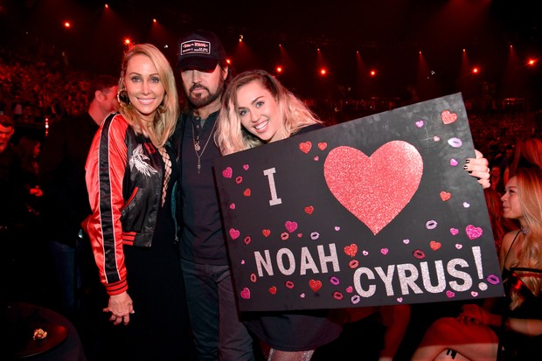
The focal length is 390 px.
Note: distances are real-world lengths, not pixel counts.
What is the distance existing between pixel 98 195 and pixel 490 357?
7.41ft

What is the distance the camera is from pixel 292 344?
167cm

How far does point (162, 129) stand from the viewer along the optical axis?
6.96ft

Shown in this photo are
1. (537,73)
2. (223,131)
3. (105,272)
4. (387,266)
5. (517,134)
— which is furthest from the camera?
(537,73)

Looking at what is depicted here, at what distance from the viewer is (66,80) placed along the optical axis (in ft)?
29.5

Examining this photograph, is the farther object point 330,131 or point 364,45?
point 364,45

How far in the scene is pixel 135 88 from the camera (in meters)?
2.01

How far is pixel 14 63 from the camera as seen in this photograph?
7.80 m

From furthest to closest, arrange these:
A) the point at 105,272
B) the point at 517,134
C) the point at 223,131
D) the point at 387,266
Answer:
the point at 517,134 > the point at 223,131 > the point at 105,272 > the point at 387,266

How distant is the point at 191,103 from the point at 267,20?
16.2 meters

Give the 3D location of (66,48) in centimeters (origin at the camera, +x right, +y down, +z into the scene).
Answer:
(-578, -374, 1094)

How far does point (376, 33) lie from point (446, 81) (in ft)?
15.1

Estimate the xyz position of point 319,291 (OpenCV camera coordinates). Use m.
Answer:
(0.19, 0.43, 1.49)

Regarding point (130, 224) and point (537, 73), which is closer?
point (130, 224)

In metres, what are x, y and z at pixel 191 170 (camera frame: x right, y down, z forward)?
(-0.43, -0.05, 2.11)

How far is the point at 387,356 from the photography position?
8.89 ft

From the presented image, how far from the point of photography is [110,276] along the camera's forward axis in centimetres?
175

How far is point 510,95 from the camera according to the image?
1892 cm

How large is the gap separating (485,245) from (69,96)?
29.8 ft

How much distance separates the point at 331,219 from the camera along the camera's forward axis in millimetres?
1473

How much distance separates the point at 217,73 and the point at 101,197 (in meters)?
1.03

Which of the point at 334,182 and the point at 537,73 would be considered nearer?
the point at 334,182

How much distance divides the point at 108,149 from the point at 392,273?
1321 mm
